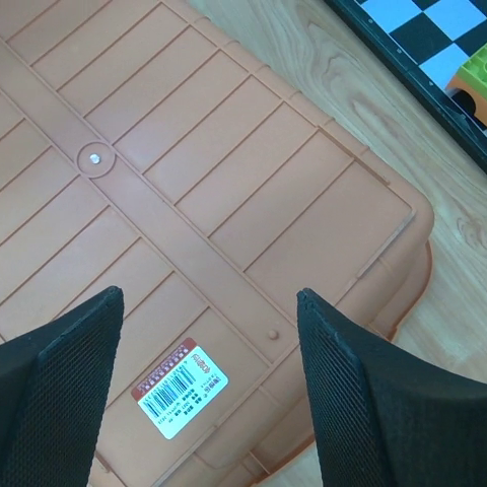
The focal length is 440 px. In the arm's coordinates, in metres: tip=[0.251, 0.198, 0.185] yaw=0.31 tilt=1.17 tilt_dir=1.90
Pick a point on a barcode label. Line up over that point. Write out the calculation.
Barcode label: pixel (175, 396)
Spot straight below the gripper: (220, 322)
Error right in the picture ≈ -0.021 m
Error up in the picture ≈ -0.034 m
Picture right, in the arm's axes = (cos(yaw), sin(yaw)) = (cos(0.31), sin(0.31)) = (0.952, 0.305)
Picture up, in the arm's axes = (-sin(yaw), cos(yaw)) = (-0.305, 0.952)
Move = error right × picture right + error up × picture up = -0.021 × (0.952, 0.305) + (-0.034) × (-0.305, 0.952) = (-0.010, -0.039) m
Goal = tip + move = (0.251, 0.198) + (-0.010, -0.039) = (0.241, 0.159) m
Length of the move = √((-0.010)² + (-0.039)²) = 0.040 m
Lined up before the move (within 0.02 m)? 0.040 ≥ 0.02, so no
